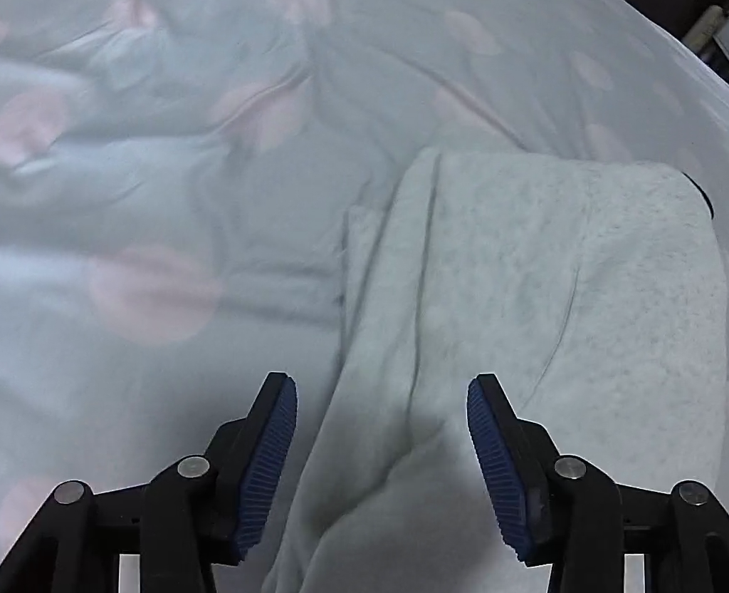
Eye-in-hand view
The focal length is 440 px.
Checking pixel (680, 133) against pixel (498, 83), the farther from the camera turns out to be pixel (680, 133).
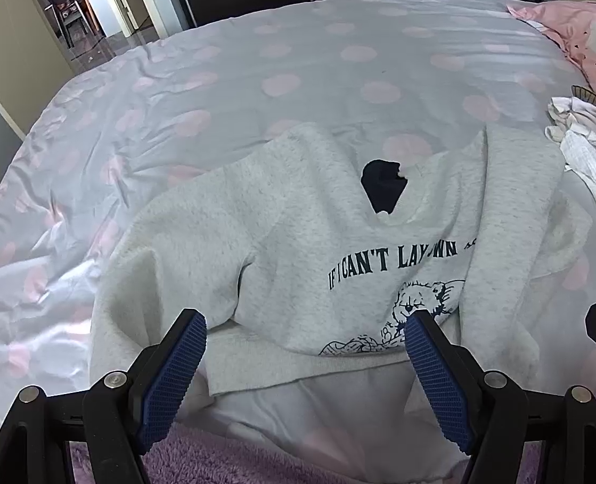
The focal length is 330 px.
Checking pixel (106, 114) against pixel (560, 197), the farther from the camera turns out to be pixel (106, 114).
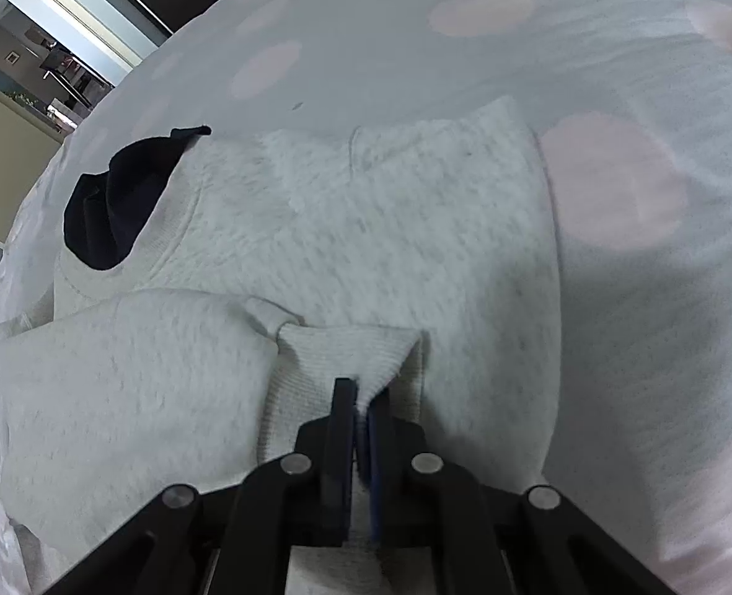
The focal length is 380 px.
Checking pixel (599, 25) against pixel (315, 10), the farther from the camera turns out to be pixel (315, 10).
